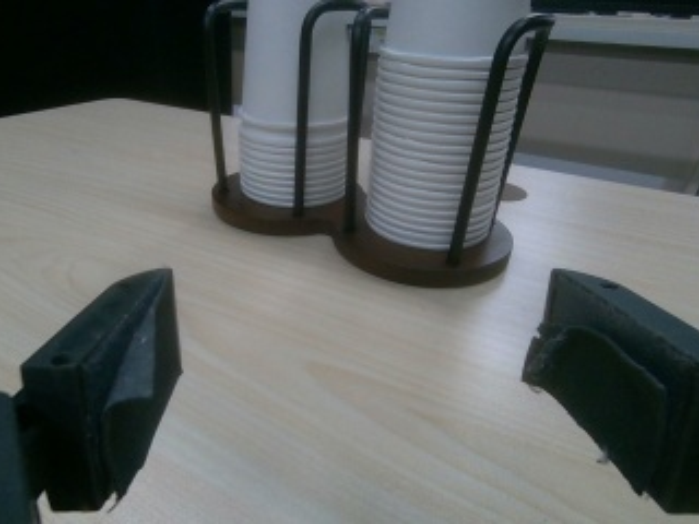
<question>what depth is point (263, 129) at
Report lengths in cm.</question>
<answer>28.9 cm</answer>
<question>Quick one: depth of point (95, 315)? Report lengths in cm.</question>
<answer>7.3 cm</answer>
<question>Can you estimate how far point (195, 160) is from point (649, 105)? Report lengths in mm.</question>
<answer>1389 mm</answer>
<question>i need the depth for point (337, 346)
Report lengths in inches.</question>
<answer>8.2 in</answer>
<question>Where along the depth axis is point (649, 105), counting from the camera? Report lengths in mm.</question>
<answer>1366 mm</answer>
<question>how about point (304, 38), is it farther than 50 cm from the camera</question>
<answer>No</answer>
